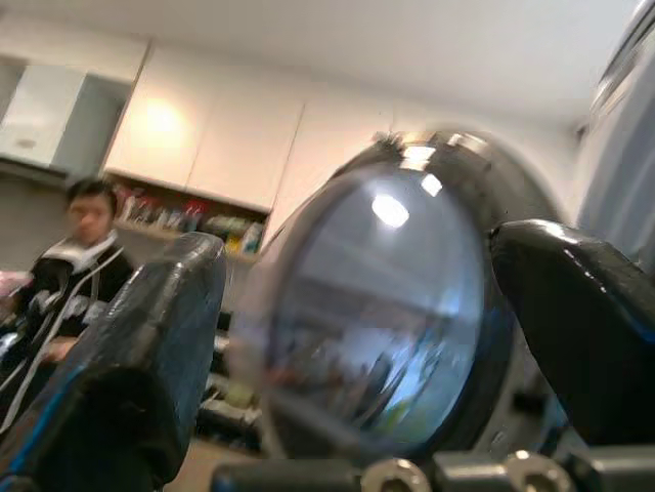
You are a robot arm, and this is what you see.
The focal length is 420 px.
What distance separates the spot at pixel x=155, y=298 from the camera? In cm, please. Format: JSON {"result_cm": 6.5}
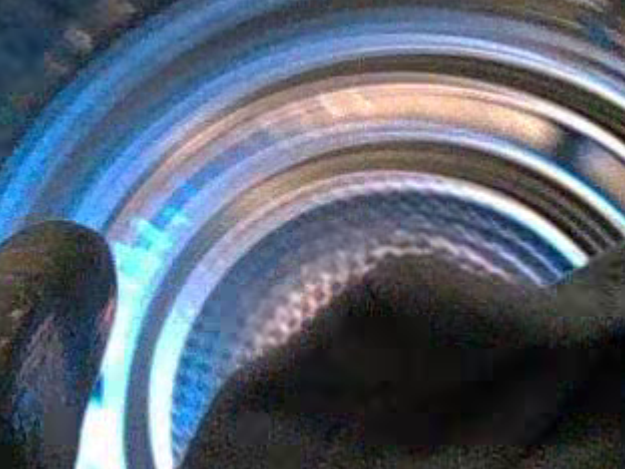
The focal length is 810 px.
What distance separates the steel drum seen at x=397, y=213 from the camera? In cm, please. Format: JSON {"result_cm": 53.9}
